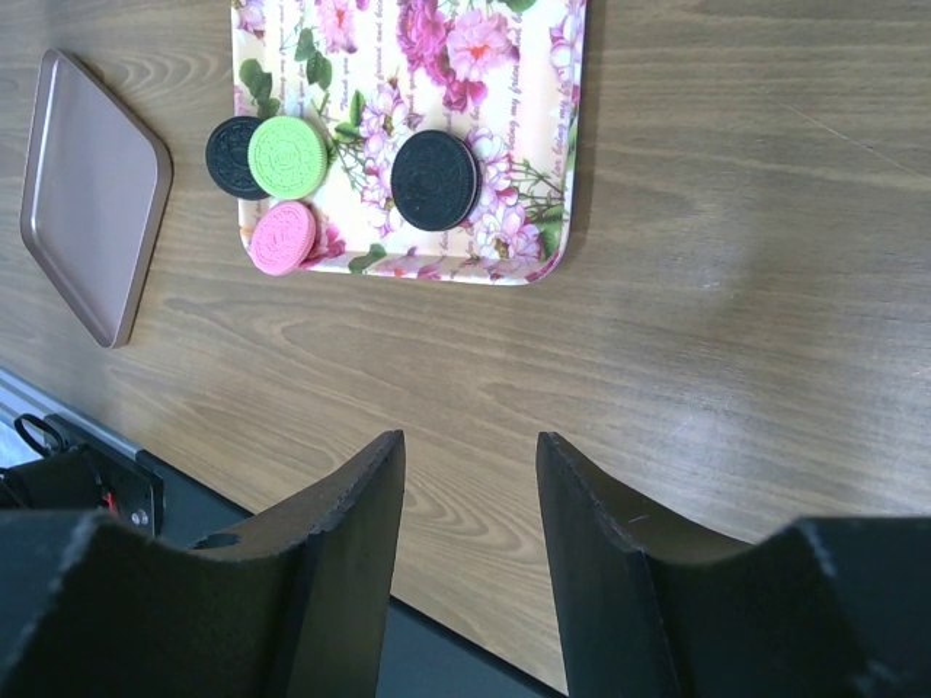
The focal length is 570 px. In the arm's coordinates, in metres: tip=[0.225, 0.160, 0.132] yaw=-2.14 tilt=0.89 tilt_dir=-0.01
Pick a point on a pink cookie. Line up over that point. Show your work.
Pink cookie: pixel (285, 231)
Where the gripper would land: (619, 352)
Offset right in the picture ≈ -0.188 m
Offset up in the picture ≈ 0.057 m
Picture right, in the arm's axes = (cos(yaw), sin(yaw)) = (cos(-2.14), sin(-2.14)) = (-0.539, -0.842)
Picture up, in the arm's axes = (-sin(yaw), cos(yaw)) = (0.842, -0.539)
Move = offset right × picture right + offset up × picture up = -0.188 × (-0.539, -0.842) + 0.057 × (0.842, -0.539) = (0.149, 0.128) m
Goal = tip + move = (0.225, 0.160) + (0.149, 0.128) = (0.374, 0.288) m
Length of the move = √(0.149² + 0.128²) = 0.196 m
Lined up already (within 0.02 m)? 0.196 ≥ 0.02, so no
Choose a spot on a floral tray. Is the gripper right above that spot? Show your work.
Floral tray: pixel (486, 71)
Where the gripper would land: (619, 352)
Offset right in the picture ≈ -0.063 m
Offset up in the picture ≈ 0.124 m
Picture right, in the arm's axes = (cos(yaw), sin(yaw)) = (cos(-2.14), sin(-2.14)) = (-0.539, -0.842)
Picture up, in the arm's axes = (-sin(yaw), cos(yaw)) = (0.842, -0.539)
Move = offset right × picture right + offset up × picture up = -0.063 × (-0.539, -0.842) + 0.124 × (0.842, -0.539) = (0.138, -0.014) m
Goal = tip + move = (0.225, 0.160) + (0.138, -0.014) = (0.363, 0.146) m
Length of the move = √(0.138² + (-0.014)²) = 0.139 m
Lined up (within 0.02 m)? 0.139 ≥ 0.02, so no
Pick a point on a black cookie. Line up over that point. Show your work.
Black cookie: pixel (434, 170)
Where the gripper would land: (619, 352)
Offset right in the picture ≈ -0.084 m
Offset up in the picture ≈ 0.081 m
Picture right, in the arm's axes = (cos(yaw), sin(yaw)) = (cos(-2.14), sin(-2.14)) = (-0.539, -0.842)
Picture up, in the arm's axes = (-sin(yaw), cos(yaw)) = (0.842, -0.539)
Move = offset right × picture right + offset up × picture up = -0.084 × (-0.539, -0.842) + 0.081 × (0.842, -0.539) = (0.113, 0.027) m
Goal = tip + move = (0.225, 0.160) + (0.113, 0.027) = (0.338, 0.187) m
Length of the move = √(0.113² + 0.027²) = 0.116 m
Lined up already (within 0.02 m)? 0.116 ≥ 0.02, so no
